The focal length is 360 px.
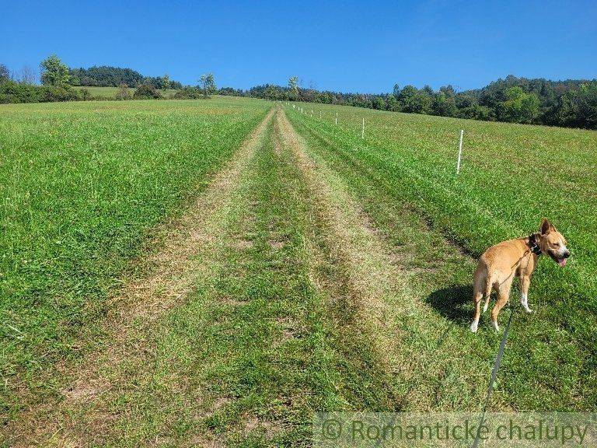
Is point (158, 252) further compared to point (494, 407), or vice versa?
point (158, 252)

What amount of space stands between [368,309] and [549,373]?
6.97ft

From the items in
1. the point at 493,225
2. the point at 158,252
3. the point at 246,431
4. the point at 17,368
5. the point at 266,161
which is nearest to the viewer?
the point at 246,431

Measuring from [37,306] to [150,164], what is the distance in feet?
30.5

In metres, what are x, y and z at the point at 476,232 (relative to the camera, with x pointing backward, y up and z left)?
(-7.64, -0.17, -3.74)

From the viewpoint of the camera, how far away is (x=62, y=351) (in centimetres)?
416

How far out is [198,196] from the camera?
10.5 m

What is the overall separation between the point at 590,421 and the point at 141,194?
31.5ft

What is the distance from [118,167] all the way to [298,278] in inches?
373

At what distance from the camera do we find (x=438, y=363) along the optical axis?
405 cm

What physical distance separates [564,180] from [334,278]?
14.4 metres

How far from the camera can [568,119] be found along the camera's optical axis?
7481 centimetres

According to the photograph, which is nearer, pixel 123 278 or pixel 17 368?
pixel 17 368

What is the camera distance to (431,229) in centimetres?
822

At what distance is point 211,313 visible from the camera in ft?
16.2

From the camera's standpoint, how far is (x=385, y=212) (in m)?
9.27

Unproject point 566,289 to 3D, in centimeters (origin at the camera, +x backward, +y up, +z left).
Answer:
(-549, -99, -403)

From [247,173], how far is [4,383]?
1052 cm

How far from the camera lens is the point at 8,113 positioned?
45.7 metres

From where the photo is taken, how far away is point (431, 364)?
13.2 feet

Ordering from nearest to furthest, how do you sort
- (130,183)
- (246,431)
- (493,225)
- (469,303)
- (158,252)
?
(246,431), (469,303), (158,252), (493,225), (130,183)

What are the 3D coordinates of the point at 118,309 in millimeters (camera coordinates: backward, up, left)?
(-5004, -1179, 2470)

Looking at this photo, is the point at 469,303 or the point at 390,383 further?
the point at 469,303
